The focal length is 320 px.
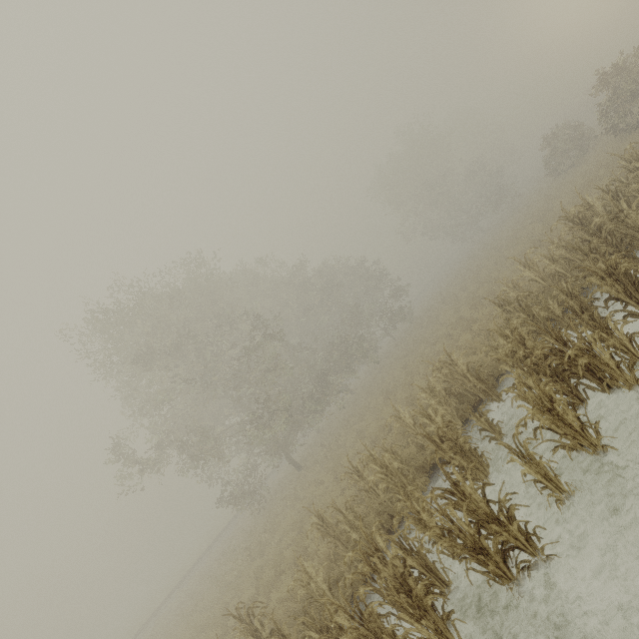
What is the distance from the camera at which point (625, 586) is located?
385 cm

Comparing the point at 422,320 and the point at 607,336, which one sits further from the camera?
the point at 422,320

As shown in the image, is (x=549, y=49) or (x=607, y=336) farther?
(x=549, y=49)

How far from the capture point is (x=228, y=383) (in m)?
19.5

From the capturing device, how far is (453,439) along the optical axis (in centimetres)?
702

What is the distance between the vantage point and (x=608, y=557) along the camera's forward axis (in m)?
4.18

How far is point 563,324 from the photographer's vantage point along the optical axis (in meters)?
8.06

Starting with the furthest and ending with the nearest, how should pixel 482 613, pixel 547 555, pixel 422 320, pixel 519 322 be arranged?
pixel 422 320
pixel 519 322
pixel 482 613
pixel 547 555

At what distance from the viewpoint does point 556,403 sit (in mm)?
4828

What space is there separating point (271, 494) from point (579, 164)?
114 ft

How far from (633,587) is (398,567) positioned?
3.06 m

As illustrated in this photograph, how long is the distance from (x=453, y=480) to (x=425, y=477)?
346 cm

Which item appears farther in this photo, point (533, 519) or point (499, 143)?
point (499, 143)

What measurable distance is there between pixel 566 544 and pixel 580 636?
1.12 metres

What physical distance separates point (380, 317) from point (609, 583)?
27272 mm

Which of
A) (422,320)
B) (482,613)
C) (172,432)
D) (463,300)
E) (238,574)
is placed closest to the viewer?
(482,613)

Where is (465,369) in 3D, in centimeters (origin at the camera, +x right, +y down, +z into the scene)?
(421, 145, 920)

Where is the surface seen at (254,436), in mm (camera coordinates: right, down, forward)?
(-3943, 7074, 19266)

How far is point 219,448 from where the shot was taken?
19328mm
